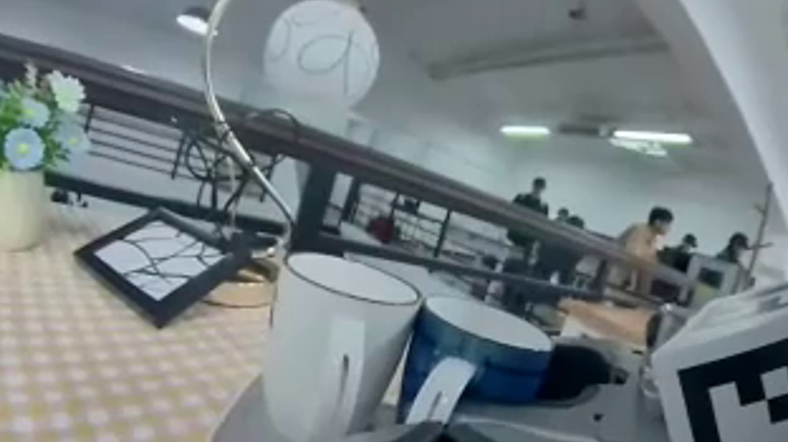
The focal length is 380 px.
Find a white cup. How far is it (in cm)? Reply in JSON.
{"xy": [342, 319], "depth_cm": 16.5}
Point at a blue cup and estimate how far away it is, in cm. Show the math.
Location: (506, 349)
Edges: (407, 356), (549, 356)
Apparent size = 549 - 407 = 142 px
Actual size: about 7.2 cm
Distance from the camera = focal length * actual size / apparent size = 380 * 7.2 / 142 = 19.3 cm
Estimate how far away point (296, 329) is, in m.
0.170
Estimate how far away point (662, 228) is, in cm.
301.4
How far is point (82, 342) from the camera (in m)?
0.201
